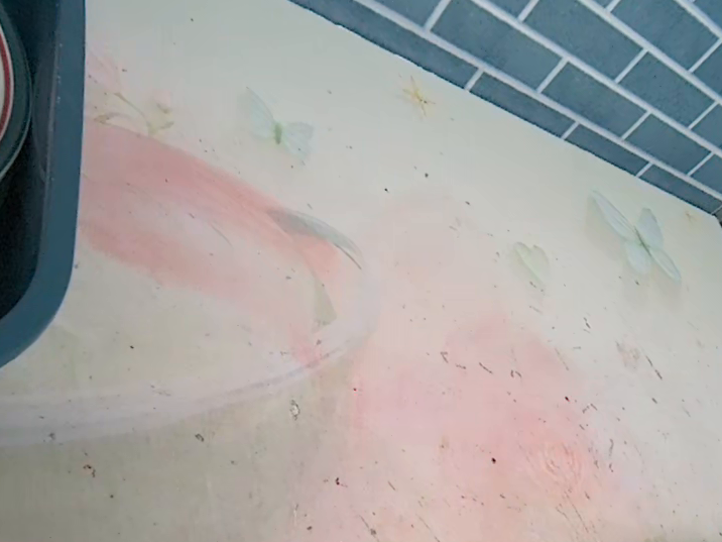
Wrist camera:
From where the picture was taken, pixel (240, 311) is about three hundred thirty-one millimetres away.
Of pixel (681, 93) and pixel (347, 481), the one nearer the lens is pixel (347, 481).
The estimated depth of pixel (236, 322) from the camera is three hundred twenty-six millimetres.
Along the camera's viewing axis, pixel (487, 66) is six hundred nine millimetres out.
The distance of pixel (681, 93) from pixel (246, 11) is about four hundred twenty-eight millimetres.
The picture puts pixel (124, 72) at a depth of three hundred eighty-five millimetres.
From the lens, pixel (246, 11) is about four hundred seventy-two millimetres away.
